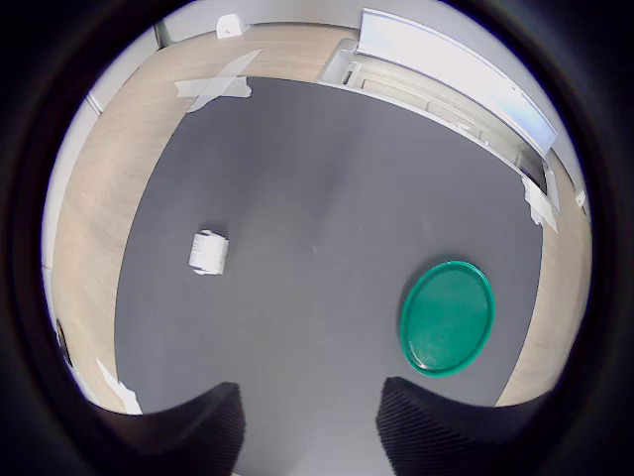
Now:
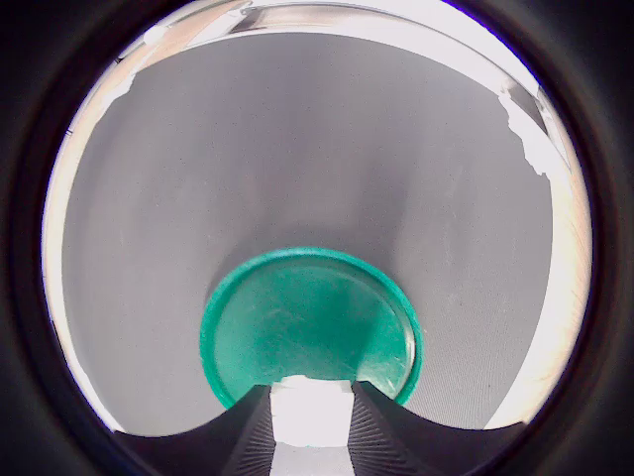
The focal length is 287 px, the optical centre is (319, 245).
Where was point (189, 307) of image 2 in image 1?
[392, 298]
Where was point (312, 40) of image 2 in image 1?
[440, 133]
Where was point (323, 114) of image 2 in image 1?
[456, 195]
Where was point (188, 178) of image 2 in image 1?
[389, 218]
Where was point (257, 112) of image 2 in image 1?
[425, 185]
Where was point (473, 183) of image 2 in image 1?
[508, 235]
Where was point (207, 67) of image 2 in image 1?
[373, 128]
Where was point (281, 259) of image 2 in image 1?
[447, 268]
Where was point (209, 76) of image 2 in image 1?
[380, 139]
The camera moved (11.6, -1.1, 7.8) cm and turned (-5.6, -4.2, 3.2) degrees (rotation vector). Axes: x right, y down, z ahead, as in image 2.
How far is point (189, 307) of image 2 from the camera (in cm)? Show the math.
Same point in image 1: (392, 298)
Lens distortion: too large to triangulate
Depth by eye ≈ 10.0 cm
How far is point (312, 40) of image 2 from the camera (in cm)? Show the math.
Same point in image 1: (440, 133)
Lens distortion: too large to triangulate
Depth by eye ≈ 10.4 cm
